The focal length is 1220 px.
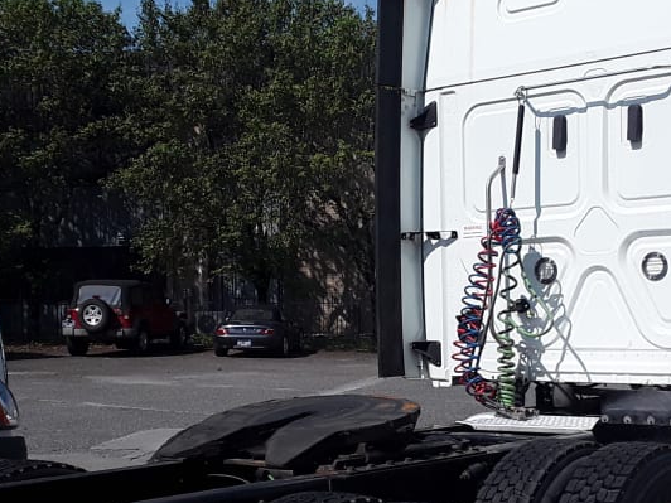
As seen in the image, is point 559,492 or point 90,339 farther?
point 90,339

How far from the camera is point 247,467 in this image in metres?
4.42

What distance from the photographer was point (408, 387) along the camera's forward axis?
18.0 meters

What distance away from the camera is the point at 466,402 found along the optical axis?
16.3 m

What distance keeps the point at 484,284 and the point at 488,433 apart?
106 cm

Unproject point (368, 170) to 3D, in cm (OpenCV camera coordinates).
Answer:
(95, -224, 3422)

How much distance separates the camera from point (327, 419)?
171 inches

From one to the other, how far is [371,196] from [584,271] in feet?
95.5

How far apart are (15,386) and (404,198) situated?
51.7ft

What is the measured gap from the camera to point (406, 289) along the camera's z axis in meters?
6.79

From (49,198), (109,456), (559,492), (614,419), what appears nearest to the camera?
(559,492)

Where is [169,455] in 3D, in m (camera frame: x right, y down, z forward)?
(-0.60, 0.74, 4.42)

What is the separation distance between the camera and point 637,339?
234 inches

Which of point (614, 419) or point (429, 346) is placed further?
point (429, 346)

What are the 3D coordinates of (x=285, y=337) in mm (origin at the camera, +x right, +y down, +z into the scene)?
(-1277, 2224, 31455)

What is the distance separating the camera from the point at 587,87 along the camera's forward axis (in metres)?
6.15

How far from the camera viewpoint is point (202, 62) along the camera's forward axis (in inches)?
1387

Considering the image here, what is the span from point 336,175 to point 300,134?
170 centimetres

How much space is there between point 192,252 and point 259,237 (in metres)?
1.93

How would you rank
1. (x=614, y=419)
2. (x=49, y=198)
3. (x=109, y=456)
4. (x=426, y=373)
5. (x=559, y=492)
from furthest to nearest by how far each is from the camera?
(x=49, y=198), (x=109, y=456), (x=426, y=373), (x=614, y=419), (x=559, y=492)

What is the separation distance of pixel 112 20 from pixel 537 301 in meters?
32.9

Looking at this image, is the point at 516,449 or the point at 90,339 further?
the point at 90,339

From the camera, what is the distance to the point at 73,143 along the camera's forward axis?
3659 centimetres
